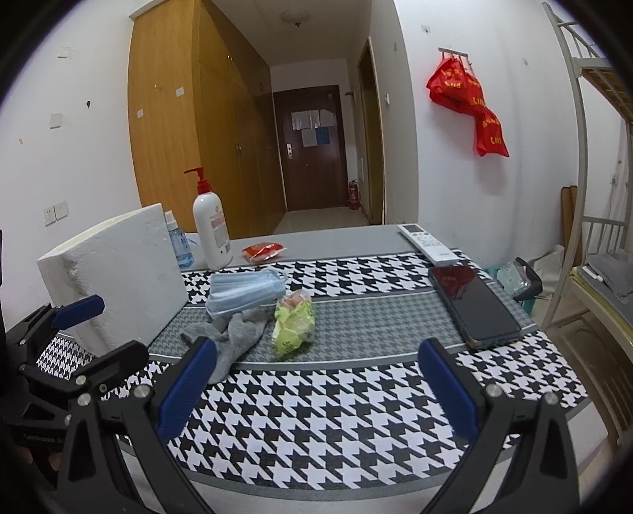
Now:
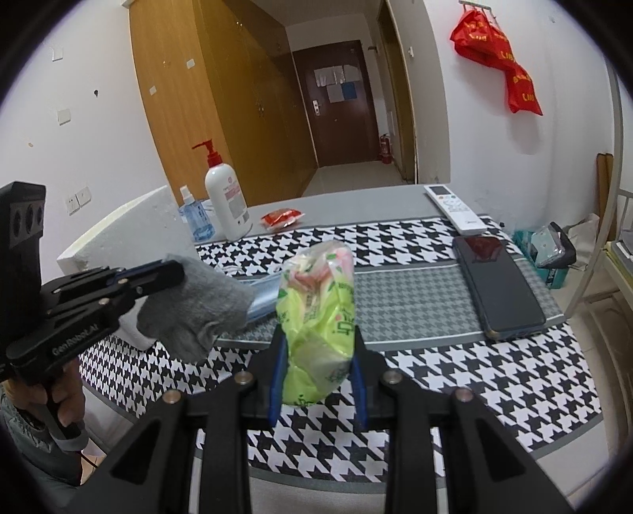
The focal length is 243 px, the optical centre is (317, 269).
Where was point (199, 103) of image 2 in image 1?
[182, 134]
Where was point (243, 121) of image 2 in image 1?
[221, 158]
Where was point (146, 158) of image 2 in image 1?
[124, 183]
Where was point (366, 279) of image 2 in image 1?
[351, 305]
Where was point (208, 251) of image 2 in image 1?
[188, 278]
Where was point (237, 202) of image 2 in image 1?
[220, 232]
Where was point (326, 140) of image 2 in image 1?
[296, 184]
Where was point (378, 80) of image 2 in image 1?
[351, 126]
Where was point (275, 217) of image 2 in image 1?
[258, 250]
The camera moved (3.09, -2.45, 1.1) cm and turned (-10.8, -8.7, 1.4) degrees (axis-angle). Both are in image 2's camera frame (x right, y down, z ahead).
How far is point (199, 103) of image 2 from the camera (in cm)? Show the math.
Match in image 1: (182, 134)
Lens distortion: too large to triangulate
Estimated depth ≈ 111.4 cm
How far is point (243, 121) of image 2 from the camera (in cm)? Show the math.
Match in image 1: (221, 158)
Lens distortion: too large to triangulate
Estimated depth ≈ 146.9 cm
